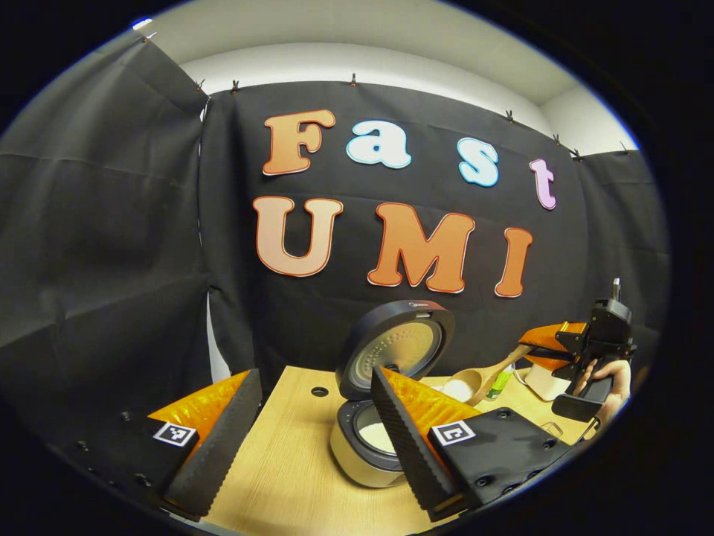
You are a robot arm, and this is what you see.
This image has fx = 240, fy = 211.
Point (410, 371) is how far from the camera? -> The camera is 0.471 m from point (410, 371).
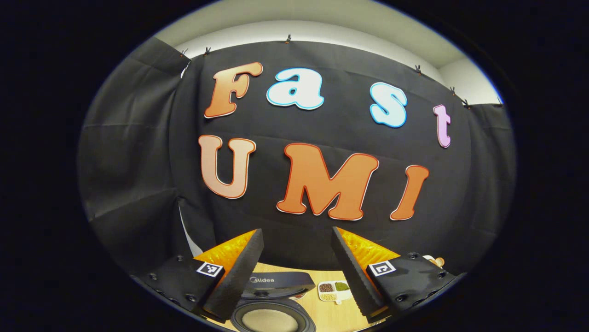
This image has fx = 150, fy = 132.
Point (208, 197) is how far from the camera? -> The camera is 0.696 m from point (208, 197).
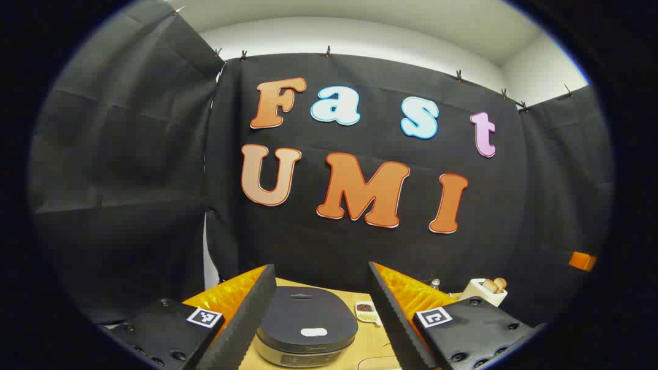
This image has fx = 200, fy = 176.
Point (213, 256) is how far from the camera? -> The camera is 0.962 m from point (213, 256).
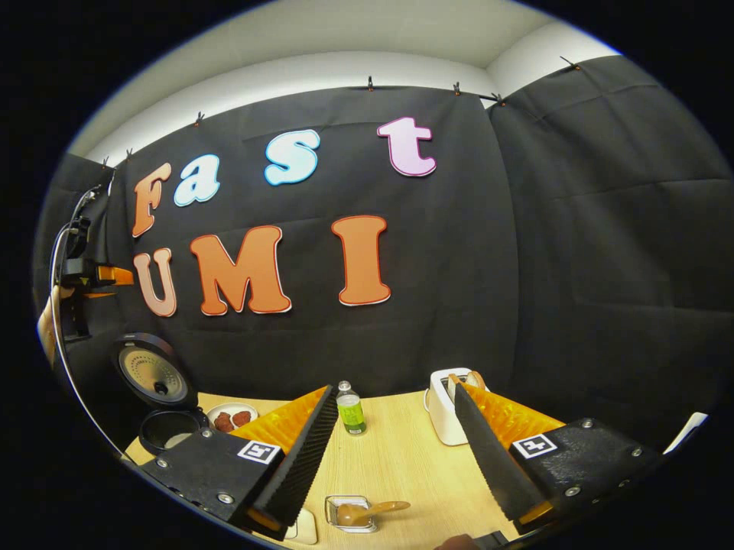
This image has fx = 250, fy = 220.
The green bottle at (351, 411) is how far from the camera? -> The camera is 0.523 m from the green bottle at (351, 411).
